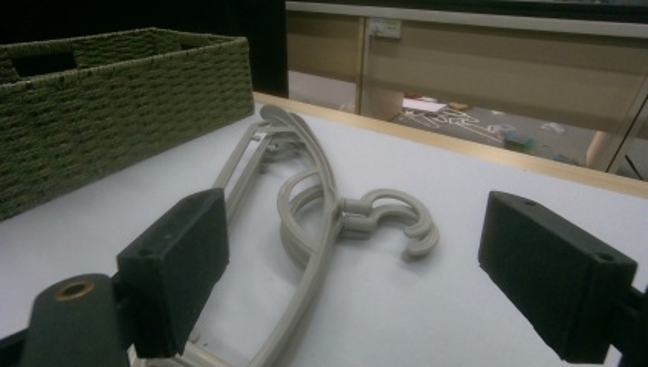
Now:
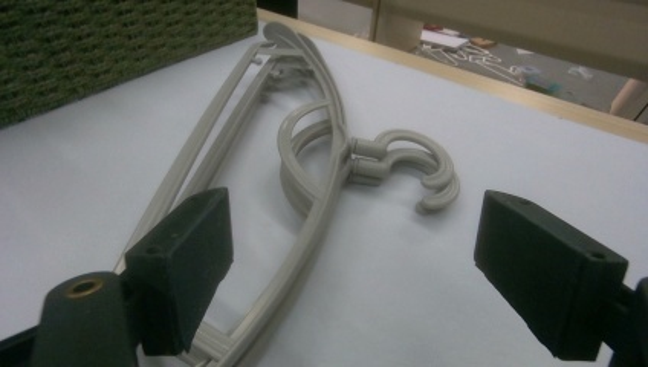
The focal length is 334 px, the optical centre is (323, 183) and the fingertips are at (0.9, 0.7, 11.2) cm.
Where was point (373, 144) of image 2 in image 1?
[360, 203]
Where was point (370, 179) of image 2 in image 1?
[360, 233]
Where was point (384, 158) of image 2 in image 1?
[370, 214]
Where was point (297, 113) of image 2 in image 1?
[293, 180]
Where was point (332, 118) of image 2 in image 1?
[323, 182]
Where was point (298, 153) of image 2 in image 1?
[296, 214]
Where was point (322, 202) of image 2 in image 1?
[318, 253]
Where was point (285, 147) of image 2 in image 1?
[283, 209]
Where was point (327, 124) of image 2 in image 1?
[319, 188]
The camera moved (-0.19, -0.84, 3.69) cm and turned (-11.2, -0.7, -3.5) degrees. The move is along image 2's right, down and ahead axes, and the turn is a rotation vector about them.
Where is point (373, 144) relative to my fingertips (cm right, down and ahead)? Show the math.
In image 1: (360, 203)
Lens distortion: small
Without the rotation = (360, 203) rotated by (11.2, 0.7, 3.5) degrees = (365, 140)
Parallax in x = 365 - 373 = -8 px, too small to triangulate
Estimated depth ≈ 25.5 cm
Right of the camera = (x - centre x) · depth / focal length = (373 - 323) · 25.5 / 334 = 3.8 cm
Down from the camera = (y - centre y) · depth / focal length = (144 - 183) · 25.5 / 334 = -3.0 cm
Offset = (right, down, depth) - fingertips = (3.8, -3.0, 25.5) - (0.9, 0.7, 11.2) = (2.9, -3.7, 14.3) cm
Would closing now pinch that exact spot? no
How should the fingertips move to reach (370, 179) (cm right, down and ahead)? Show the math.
In image 1: (360, 233)
Lens distortion: small
Without the rotation = (360, 233) rotated by (11.2, 0.7, 3.5) degrees = (363, 170)
Parallax in y = 170 - 179 = -9 px, too small to triangulate
Estimated depth ≈ 25.9 cm
Right of the camera = (x - centre x) · depth / focal length = (370 - 323) · 25.9 / 334 = 3.6 cm
Down from the camera = (y - centre y) · depth / focal length = (179 - 183) · 25.9 / 334 = -0.3 cm
Offset = (right, down, depth) - fingertips = (3.6, -0.3, 25.9) - (0.9, 0.7, 11.2) = (2.7, -1.0, 14.7) cm
Would closing now pinch that exact spot? no
